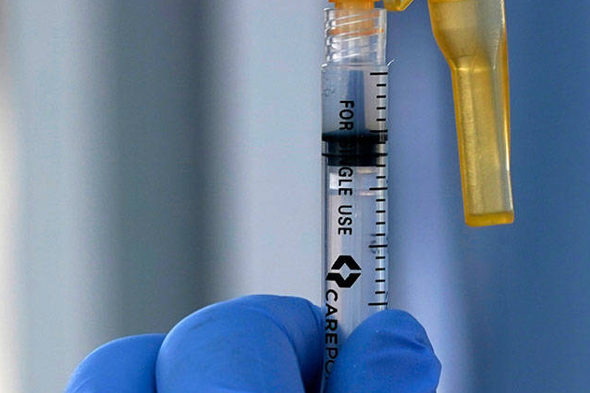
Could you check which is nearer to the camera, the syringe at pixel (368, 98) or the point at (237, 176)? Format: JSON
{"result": "syringe at pixel (368, 98)"}
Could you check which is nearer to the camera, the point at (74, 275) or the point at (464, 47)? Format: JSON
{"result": "point at (464, 47)"}
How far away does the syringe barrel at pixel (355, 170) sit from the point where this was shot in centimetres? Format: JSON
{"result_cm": 17.7}
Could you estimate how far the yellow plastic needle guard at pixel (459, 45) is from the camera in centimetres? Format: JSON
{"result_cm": 17.4}
